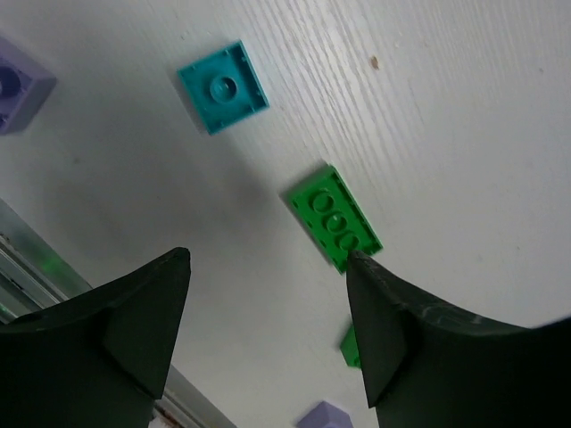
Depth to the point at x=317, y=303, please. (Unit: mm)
Roughly 242 mm
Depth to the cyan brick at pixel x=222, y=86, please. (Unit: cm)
Roughly 16.8 cm
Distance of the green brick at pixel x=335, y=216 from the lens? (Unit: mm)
Roughly 206 mm
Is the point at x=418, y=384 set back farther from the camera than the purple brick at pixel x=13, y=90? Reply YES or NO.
NO
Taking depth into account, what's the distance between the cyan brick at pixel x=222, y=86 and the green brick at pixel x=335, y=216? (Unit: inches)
Roughly 3.7 in
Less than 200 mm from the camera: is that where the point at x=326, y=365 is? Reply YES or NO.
NO
